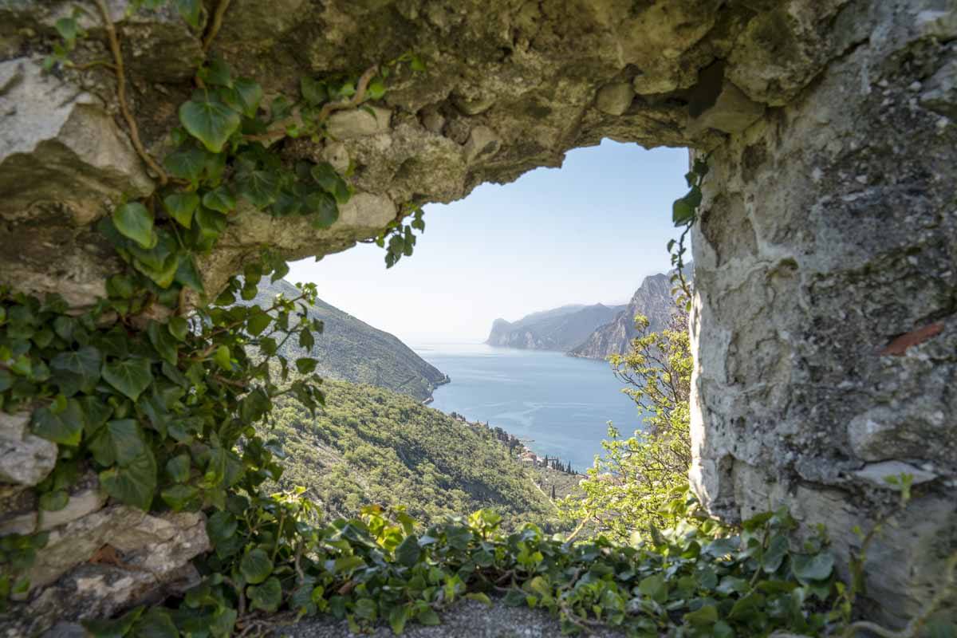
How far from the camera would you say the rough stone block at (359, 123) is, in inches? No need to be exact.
34 in
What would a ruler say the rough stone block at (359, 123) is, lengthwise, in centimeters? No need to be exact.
9 cm
